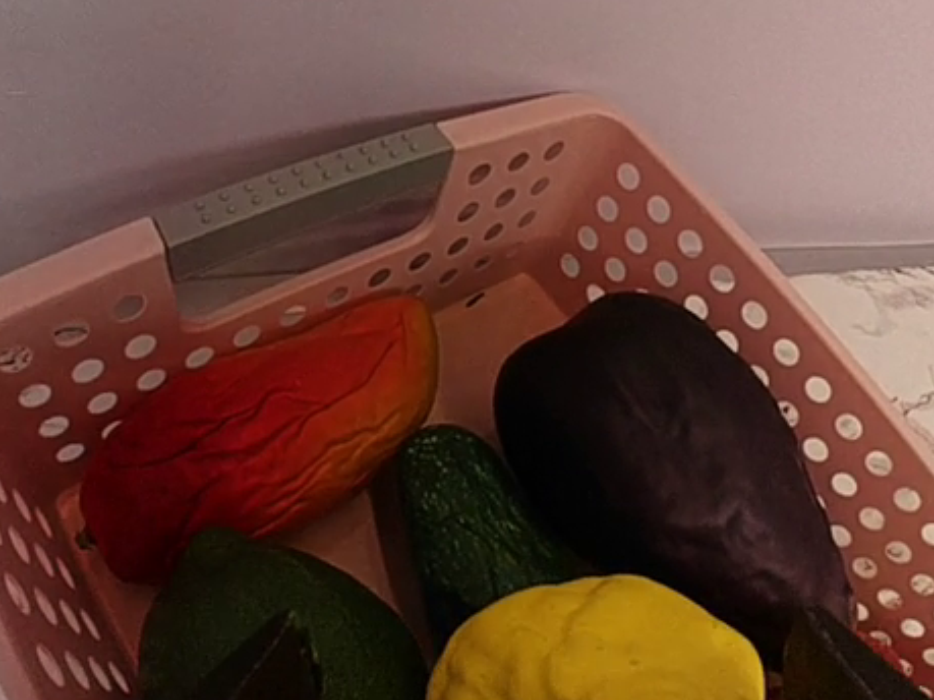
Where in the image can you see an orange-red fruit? [267, 432]
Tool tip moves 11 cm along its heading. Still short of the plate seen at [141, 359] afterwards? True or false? I can't tell, because I don't see any plate.
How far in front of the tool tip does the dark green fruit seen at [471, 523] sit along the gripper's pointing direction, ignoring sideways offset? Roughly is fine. 6 cm
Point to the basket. [898, 462]
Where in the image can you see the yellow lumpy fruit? [593, 676]
